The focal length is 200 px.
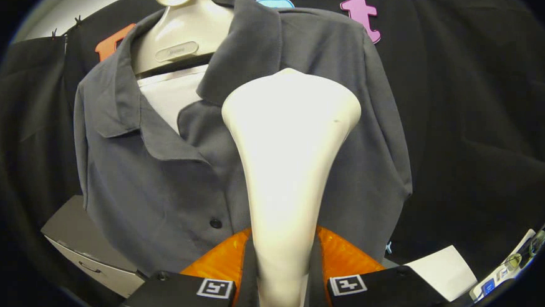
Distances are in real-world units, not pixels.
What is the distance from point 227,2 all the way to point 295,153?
0.201 metres

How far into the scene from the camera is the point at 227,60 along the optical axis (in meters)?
0.149

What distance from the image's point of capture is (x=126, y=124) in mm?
163

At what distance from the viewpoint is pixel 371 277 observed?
2.43 inches

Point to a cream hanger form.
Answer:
[183, 30]

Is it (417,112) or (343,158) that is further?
(417,112)

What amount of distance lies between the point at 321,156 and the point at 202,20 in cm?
19.4

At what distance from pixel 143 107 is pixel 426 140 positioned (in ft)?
3.654

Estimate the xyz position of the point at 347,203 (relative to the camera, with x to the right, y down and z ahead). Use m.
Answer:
(0.080, 0.062, 0.203)

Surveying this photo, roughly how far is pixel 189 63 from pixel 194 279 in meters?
0.199

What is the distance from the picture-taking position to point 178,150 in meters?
0.167

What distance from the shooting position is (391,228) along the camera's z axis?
0.188 meters

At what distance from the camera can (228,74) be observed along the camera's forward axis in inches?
6.18

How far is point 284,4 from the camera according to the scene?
0.579 meters

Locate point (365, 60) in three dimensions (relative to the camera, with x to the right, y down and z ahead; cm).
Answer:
(9.1, -10.4, 16.6)

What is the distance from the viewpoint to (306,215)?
0.351 feet

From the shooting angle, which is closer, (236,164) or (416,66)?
(236,164)

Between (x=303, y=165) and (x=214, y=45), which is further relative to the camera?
(x=214, y=45)
